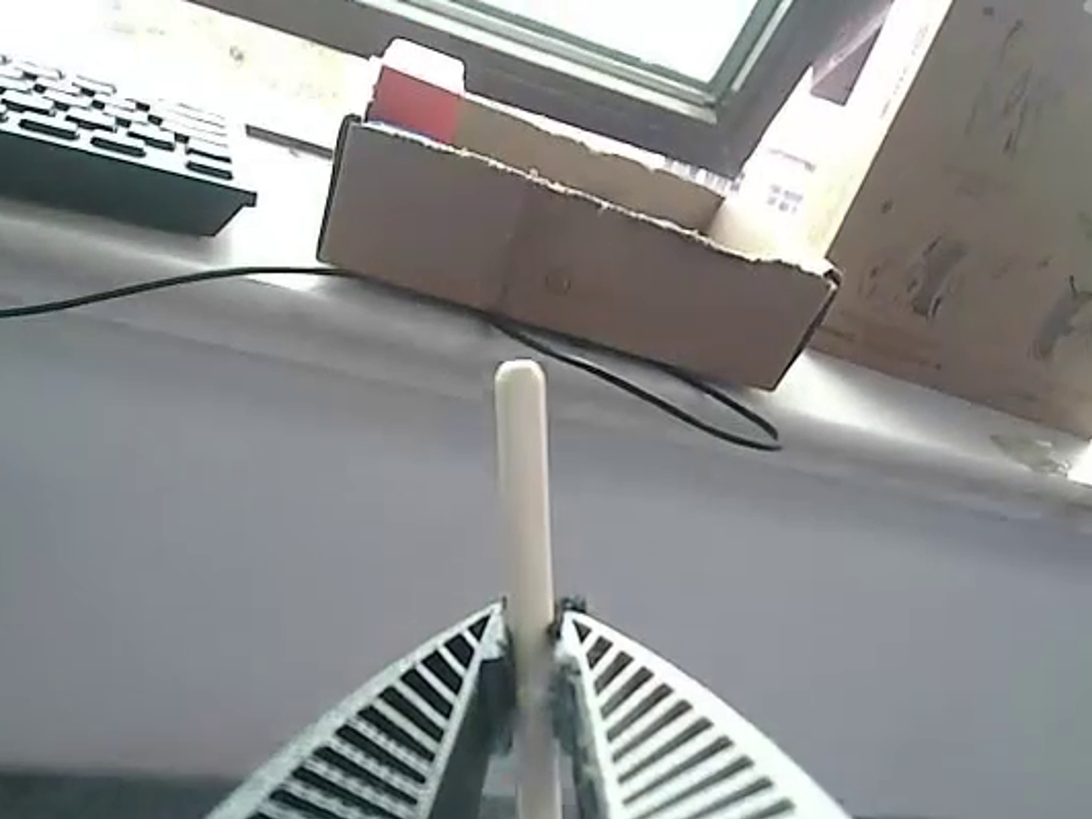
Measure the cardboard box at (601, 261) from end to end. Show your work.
True size ≈ 18.1 cm
Edges: (334, 182), (814, 324)
Size in the image = √((814 - 334)² + (324 - 182)²) = 501 px
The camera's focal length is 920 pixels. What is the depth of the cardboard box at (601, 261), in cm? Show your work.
Depth = focal length · true size / size in the image = 920 · 18.1 / 501 = 33.2 cm
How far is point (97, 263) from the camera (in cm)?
29.5
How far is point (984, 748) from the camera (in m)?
0.579
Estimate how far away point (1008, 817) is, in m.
0.623
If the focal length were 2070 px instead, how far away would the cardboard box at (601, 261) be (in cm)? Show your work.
Depth = focal length · true size / size in the image = 2070 · 18.1 / 501 = 74.8 cm
